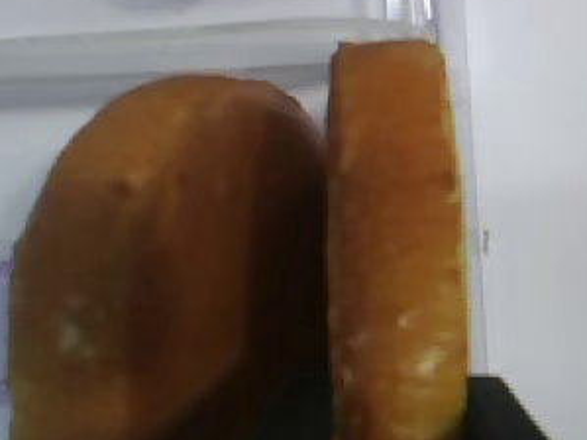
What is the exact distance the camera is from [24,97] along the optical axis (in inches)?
9.08

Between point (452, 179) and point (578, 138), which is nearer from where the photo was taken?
point (452, 179)

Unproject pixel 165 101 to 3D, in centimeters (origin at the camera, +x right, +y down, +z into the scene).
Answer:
(-1.8, -1.7, 13.6)

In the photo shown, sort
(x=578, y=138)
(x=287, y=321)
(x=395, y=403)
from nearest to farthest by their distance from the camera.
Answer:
(x=395, y=403)
(x=287, y=321)
(x=578, y=138)

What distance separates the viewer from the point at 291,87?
0.691 feet

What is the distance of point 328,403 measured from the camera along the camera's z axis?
0.107 metres

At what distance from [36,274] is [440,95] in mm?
54

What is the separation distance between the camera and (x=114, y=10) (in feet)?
0.726

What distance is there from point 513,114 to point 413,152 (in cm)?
9.3

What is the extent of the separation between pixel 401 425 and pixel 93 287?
4.1cm

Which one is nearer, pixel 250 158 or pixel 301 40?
pixel 250 158

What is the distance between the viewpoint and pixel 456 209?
108 millimetres

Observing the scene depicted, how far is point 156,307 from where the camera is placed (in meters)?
0.121

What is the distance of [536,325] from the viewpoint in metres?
0.201

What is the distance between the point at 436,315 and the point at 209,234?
3.9 cm

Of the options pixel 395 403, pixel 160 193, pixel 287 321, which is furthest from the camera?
pixel 287 321

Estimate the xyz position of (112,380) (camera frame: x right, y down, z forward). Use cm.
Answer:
(-2.1, 1.9, 11.7)

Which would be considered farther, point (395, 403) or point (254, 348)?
point (254, 348)

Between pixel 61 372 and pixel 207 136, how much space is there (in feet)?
0.121

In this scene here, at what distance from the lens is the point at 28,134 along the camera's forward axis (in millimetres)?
232

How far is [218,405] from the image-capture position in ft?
0.425

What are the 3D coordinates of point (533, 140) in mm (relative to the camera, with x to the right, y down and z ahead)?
(50, -17, 196)
